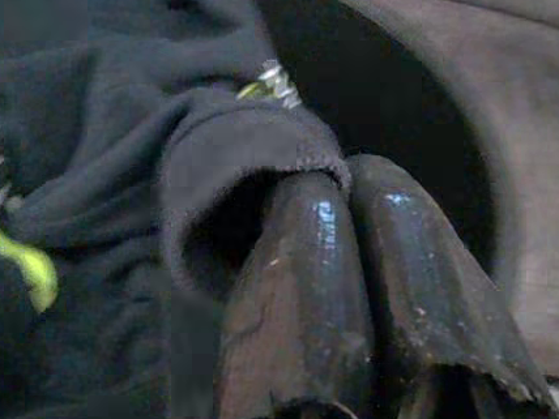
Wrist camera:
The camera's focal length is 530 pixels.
how much deeper in the frame is pixel 510,1 than pixel 33,259
[A] 1526 millimeters
[B] 712 millimeters

[B] 712 millimeters

how much deeper in the frame is pixel 162,5 than pixel 268,197
[A] 570 millimeters
[B] 162 millimeters
[C] 1072 millimeters
[D] 304 millimeters

[B] 162 millimeters

how much deeper in the frame is pixel 227,17 than pixel 257,135
[A] 85 millimeters
[B] 148 millimeters

[B] 148 millimeters

